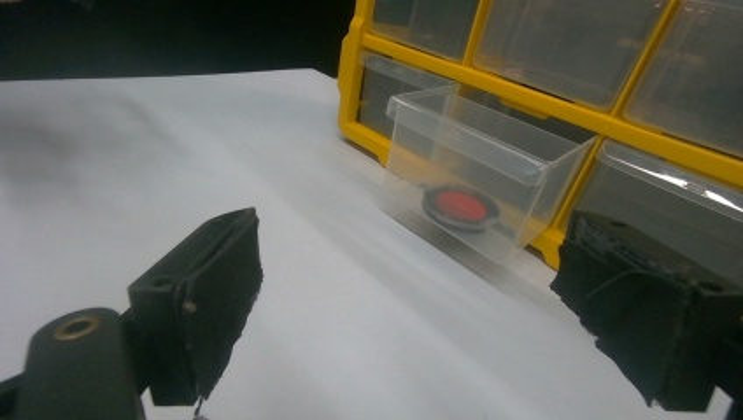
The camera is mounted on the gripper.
Query: The red disc: how wide?
a: 0.4 in
b: 1.5 in
c: 0.8 in
Result: c
